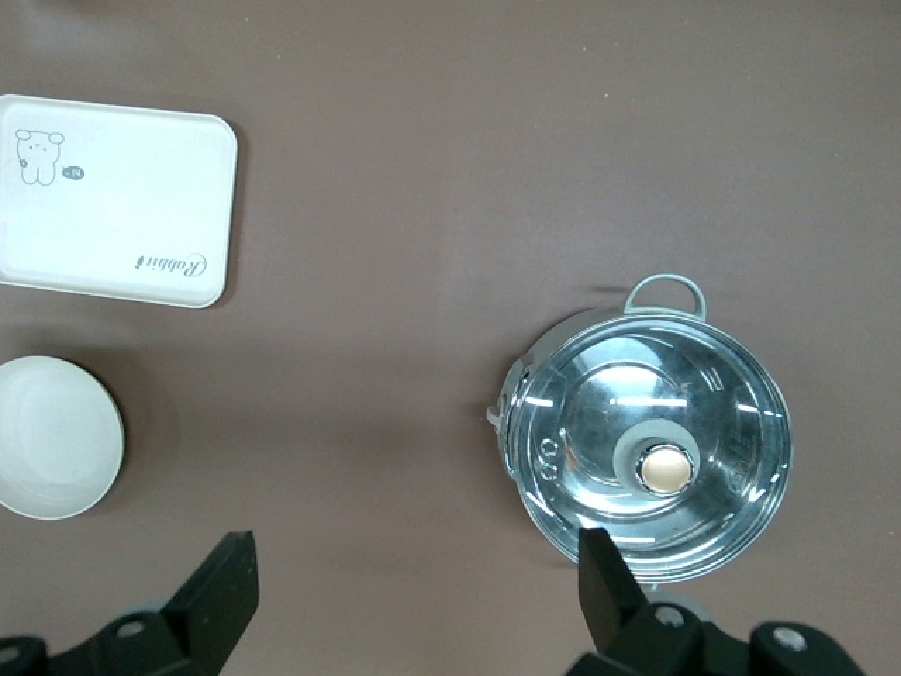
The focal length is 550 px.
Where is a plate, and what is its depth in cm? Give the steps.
Position in the image: (61, 423)
Opposite edges: (61, 359), (61, 517)
Size in the image = 517 − 359 = 158 px
Physical size ≈ 19.2 cm
Distance from the camera = focal length × physical size ÷ size in the image = 550 × 19.2 ÷ 158 = 66.8 cm
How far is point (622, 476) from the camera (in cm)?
44.3
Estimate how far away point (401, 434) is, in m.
0.63
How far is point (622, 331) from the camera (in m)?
0.48
